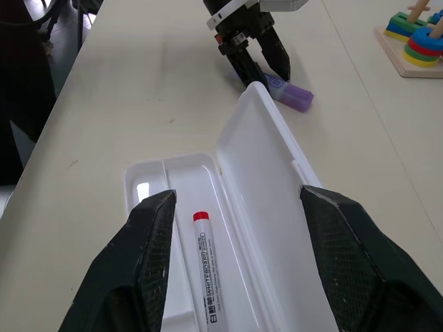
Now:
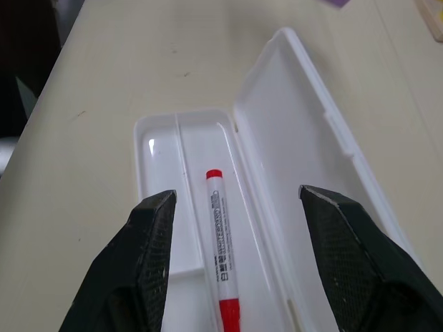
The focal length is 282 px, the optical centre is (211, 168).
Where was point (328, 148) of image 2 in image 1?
[298, 192]
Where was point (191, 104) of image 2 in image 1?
[177, 149]
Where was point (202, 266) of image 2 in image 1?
[192, 309]
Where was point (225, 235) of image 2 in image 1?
[212, 276]
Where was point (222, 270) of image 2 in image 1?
[211, 312]
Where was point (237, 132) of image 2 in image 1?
[221, 174]
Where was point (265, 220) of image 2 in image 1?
[251, 258]
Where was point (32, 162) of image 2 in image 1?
[26, 213]
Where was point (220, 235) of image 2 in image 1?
[208, 277]
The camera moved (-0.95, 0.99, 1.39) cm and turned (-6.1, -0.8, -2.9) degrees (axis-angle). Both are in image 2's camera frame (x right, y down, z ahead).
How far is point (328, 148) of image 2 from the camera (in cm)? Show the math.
Match in image 1: (298, 192)
Lens distortion: small
With the camera's turn undone = (298, 192) rotated by (6.1, 0.8, 2.9) degrees = (301, 166)
Parallax in x = 301 - 328 = -27 px
Pixels from centre = 301 - 211 = 90 px
Depth = (focal length * move right - pixels from centre * move ahead) / parallax = (282 * (-0.95) - 90 * 1.39) / (-27) = (-267.9 - 125.1) / (-27) = -393 / (-27) = 14.6 cm
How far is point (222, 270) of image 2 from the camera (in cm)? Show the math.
Match in image 1: (211, 312)
Lens distortion: small
With the camera's turn undone = (211, 312) rotated by (6.1, 0.8, 2.9) degrees = (209, 276)
Parallax in x = 209 - 222 = -13 px
Pixels from centre = 209 - 211 = -2 px
Depth = (focal length * move right - pixels from centre * move ahead) / parallax = (282 * (-0.95) - (-2) * 1.39) / (-13) = (-267.9 - (-2.78)) / (-13) = -265.12 / (-13) = 20.4 cm
